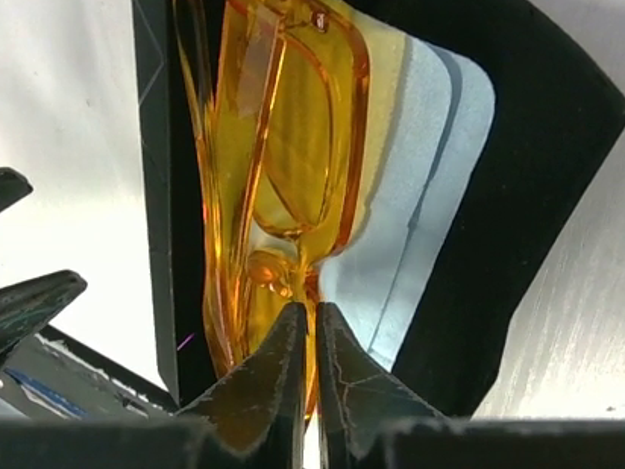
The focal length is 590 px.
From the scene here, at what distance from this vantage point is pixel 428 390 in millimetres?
168

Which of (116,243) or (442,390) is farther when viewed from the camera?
(116,243)

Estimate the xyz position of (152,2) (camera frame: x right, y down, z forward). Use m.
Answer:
(-0.032, -0.046, 0.118)

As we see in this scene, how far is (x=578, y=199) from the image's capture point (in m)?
0.12

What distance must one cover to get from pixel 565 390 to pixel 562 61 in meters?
0.09

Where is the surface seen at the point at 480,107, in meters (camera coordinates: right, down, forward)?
(0.034, -0.026, 0.122)

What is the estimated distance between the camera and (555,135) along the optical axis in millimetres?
113

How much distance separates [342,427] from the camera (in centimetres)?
7.4

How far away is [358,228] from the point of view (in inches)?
6.12

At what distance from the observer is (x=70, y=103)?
208 mm

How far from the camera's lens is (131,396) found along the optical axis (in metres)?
0.32

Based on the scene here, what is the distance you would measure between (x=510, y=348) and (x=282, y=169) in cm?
7.6

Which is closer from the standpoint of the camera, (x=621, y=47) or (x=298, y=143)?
(x=621, y=47)

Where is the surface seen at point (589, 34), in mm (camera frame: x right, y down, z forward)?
(50, -36, 106)

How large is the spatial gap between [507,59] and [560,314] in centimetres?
6.3

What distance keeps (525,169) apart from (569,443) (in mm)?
95

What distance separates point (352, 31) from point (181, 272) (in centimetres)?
7.9

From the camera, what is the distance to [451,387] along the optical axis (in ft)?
0.52

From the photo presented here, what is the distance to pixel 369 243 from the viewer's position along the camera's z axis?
0.16m

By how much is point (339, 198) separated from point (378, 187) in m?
0.01

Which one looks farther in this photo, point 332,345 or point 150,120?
point 150,120

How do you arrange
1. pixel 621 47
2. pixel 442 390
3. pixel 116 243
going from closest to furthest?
pixel 621 47 < pixel 442 390 < pixel 116 243

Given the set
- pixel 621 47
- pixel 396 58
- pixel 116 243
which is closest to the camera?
pixel 621 47
